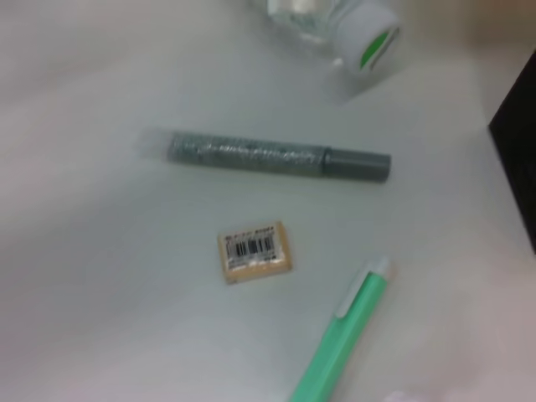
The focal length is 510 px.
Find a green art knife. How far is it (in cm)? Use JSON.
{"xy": [343, 343], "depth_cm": 21.6}
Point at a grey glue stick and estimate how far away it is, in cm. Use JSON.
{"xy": [276, 156], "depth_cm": 25.1}
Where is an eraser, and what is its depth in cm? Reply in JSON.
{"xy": [255, 252], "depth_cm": 23.3}
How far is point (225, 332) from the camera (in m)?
0.233
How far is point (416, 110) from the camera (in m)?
0.267
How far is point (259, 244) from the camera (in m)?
0.235
